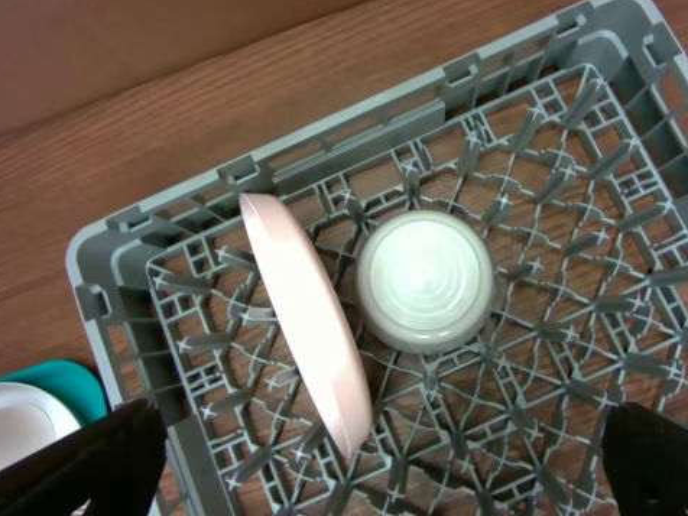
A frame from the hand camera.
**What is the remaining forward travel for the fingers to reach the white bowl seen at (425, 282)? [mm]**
225 millimeters

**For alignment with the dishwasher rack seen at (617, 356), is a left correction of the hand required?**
no

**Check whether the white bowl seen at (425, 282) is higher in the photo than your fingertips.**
yes

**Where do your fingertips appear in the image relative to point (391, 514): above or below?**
above

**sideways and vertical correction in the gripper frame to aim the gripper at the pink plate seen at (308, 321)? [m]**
0.038 meters left, 0.058 meters down

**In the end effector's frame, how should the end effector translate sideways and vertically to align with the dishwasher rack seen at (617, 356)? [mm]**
197 millimeters right, 172 millimeters down

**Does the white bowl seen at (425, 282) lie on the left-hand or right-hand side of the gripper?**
right

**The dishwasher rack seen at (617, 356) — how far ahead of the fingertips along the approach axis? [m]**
0.254 meters

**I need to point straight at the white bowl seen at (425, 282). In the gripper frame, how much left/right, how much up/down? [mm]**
29 millimeters right, 87 millimeters down

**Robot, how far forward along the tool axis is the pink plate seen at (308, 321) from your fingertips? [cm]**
12.9 centimeters

